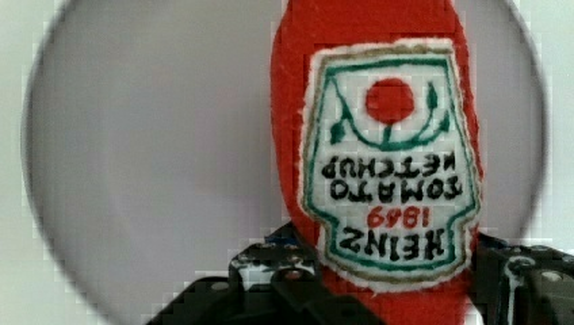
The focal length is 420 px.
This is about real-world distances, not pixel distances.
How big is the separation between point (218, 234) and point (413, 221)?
111mm

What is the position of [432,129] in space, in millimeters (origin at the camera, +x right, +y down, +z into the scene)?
(40, -8, 122)

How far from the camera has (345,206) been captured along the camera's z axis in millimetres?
124

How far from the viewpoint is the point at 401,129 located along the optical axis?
121mm

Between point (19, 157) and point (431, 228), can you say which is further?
point (19, 157)

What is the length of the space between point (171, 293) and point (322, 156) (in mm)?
125

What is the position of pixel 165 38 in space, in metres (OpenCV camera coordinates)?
(-0.061, -0.058, 0.202)

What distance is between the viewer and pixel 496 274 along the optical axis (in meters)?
0.125

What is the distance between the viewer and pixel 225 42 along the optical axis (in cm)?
20.2

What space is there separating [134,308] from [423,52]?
176 mm

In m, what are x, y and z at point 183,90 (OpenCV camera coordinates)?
(-0.053, -0.033, 0.203)

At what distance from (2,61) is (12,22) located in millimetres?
20

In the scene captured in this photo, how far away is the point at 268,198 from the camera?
206 millimetres

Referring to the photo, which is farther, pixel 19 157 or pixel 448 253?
pixel 19 157

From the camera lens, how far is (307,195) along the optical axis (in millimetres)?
127

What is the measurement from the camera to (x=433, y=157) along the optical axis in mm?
123

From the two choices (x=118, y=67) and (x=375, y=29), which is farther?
(x=118, y=67)

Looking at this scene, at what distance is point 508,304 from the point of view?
0.120m

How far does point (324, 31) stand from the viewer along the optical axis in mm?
121

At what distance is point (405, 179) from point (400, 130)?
1.4cm

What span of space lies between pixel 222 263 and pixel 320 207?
9.8cm
